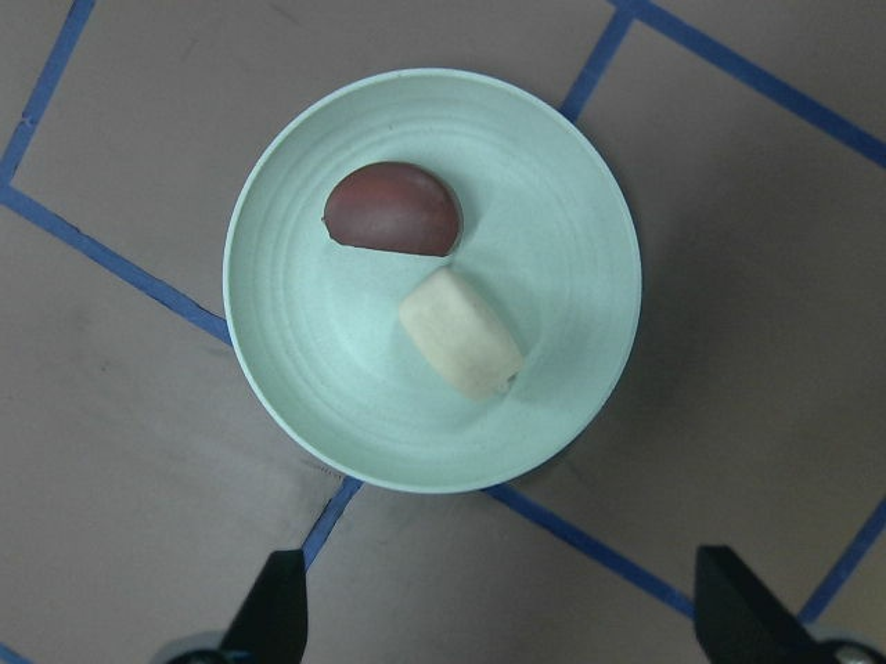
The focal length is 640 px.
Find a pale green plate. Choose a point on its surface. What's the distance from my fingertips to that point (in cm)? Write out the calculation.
Where the fingertips would meet: at (496, 564), depth ≈ 16.0 cm
Pale green plate: at (334, 367), depth ≈ 33.3 cm
Forward = object depth - fingertip depth = 33.3 - 16.0 = 17.3 cm
Right of the fingertips ≈ -7.2 cm
Down from the fingertips ≈ -3.9 cm
Straight-line distance = √(forward² + right² + down²) = √(17.3² + (-7.2)² + (-3.9)²) = 19.1 cm
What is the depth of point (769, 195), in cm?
31.1
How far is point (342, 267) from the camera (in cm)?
32.7
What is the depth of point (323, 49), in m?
0.318
